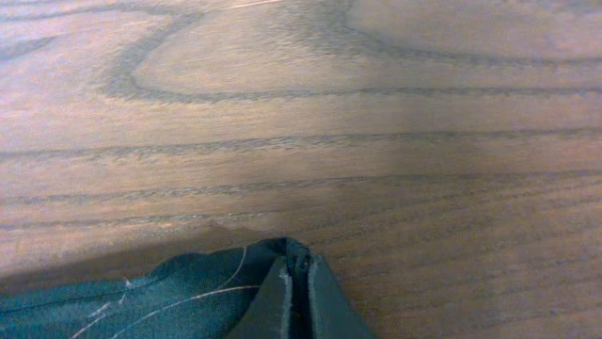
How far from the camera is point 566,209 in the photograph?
97 mm

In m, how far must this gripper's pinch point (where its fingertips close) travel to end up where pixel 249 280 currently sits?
0.017

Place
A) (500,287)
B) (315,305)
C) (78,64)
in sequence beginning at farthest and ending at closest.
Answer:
(78,64) → (500,287) → (315,305)

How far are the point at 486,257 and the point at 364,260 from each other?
0.125ft

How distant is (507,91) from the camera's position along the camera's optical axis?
112 mm

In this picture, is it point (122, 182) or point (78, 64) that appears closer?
point (122, 182)

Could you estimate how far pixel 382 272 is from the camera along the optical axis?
9.8 cm

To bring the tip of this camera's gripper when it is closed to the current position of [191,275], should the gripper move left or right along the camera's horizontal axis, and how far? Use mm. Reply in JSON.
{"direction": "left", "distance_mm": 36}

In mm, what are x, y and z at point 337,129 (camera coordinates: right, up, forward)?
(15, 14, 115)

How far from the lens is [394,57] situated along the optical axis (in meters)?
0.122

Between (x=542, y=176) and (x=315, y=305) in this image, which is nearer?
(x=315, y=305)

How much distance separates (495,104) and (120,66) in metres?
0.156

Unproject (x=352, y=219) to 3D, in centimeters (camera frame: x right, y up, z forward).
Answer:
(1.8, -1.8, 10.4)

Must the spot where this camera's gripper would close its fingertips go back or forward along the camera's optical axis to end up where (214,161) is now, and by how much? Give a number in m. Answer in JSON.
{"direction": "forward", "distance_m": 0.022}

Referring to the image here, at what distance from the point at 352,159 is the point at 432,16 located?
2.83 inches

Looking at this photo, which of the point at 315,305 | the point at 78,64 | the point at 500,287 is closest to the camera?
the point at 315,305

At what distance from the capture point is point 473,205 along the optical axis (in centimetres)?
10.1

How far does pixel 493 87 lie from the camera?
0.113 metres

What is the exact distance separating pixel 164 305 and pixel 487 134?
0.126 metres

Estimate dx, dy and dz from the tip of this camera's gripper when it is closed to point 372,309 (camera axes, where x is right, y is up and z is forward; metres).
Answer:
(0.023, -0.009, 0.000)

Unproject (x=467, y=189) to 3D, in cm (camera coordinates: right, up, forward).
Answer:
(5.7, -0.7, 10.3)

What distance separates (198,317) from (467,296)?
85mm

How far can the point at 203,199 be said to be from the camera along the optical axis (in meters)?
0.112

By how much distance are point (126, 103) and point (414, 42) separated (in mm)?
123

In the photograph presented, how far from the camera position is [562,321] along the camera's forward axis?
88 mm

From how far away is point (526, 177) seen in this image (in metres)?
0.102
